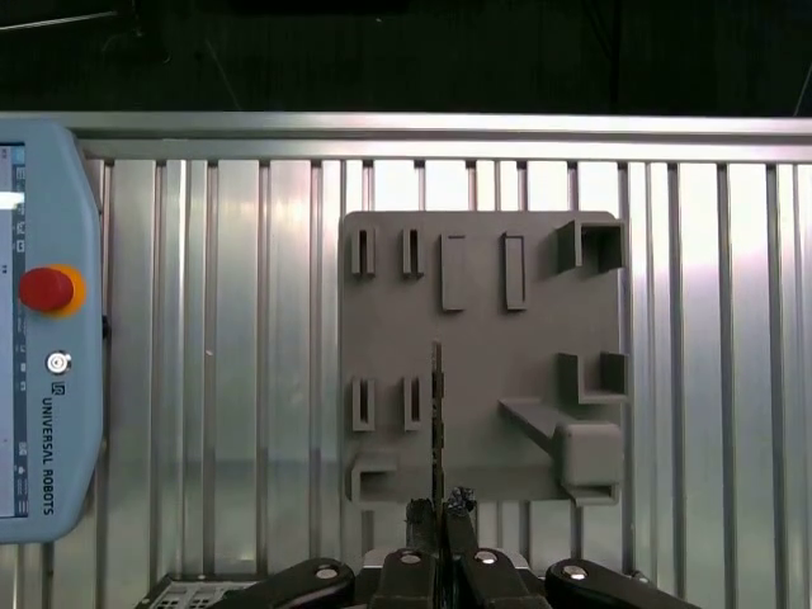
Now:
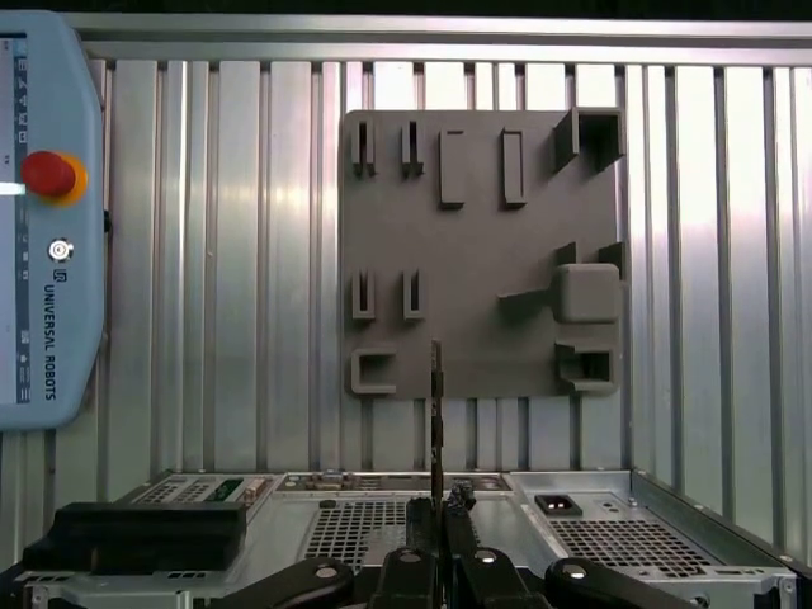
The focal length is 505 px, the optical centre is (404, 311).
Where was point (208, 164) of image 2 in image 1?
[207, 264]
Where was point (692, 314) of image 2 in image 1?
[694, 414]
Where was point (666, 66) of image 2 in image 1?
[669, 163]
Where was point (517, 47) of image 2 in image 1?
[518, 144]
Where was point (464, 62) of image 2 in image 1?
[466, 160]
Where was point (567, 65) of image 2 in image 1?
[569, 162]
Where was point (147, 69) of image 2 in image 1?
[146, 167]
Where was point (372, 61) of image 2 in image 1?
[372, 159]
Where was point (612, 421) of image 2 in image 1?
[613, 523]
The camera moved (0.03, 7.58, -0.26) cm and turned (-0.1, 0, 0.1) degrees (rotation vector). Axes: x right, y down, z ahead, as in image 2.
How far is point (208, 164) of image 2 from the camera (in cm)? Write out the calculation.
Match in image 1: (207, 264)
Lens distortion: small
With the camera's turn undone = (207, 264) rotated by (0.1, 0, -0.1) degrees = (207, 263)
Parallax in y = 263 - 164 = 99 px
Pixels from centre = 263 - 311 = -48 px
Depth = (focal length * move down - pixels from centre * move ahead) / parallax = (505 * 7.58 - (-48) * (-0.26)) / 99 = (3827.9 - 12.48) / 99 = 3815.42 / 99 = 38.5 cm
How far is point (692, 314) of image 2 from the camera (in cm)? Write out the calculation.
Match in image 1: (694, 414)
Lens distortion: small
With the camera's turn undone = (694, 414) rotated by (0.1, 0, -0.1) degrees = (694, 413)
Parallax in y = 413 - 314 = 99 px
Pixels from centre = 413 - 311 = 102 px
Depth = (focal length * move down - pixels from centre * move ahead) / parallax = (505 * 7.58 - 102 * (-0.26)) / 99 = (3827.9 - (-26.52)) / 99 = 3854.42 / 99 = 38.9 cm
